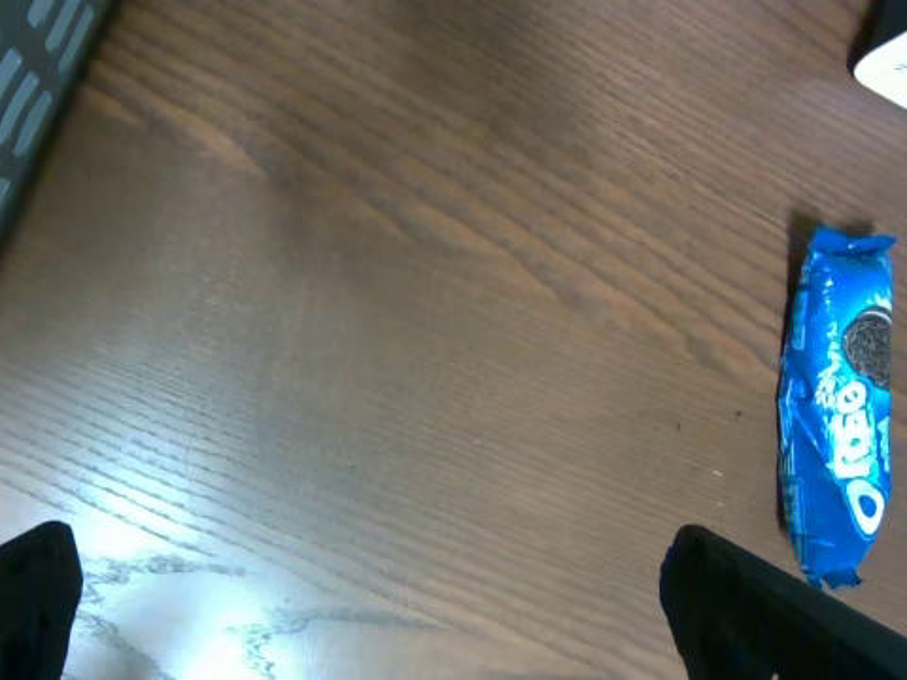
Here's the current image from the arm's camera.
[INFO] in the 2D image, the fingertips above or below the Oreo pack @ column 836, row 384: below
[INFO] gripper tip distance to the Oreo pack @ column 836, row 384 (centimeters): 35.2
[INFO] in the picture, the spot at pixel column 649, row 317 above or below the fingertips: above
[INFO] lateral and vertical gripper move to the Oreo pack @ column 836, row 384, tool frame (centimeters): 25.8 right, then 9.5 down
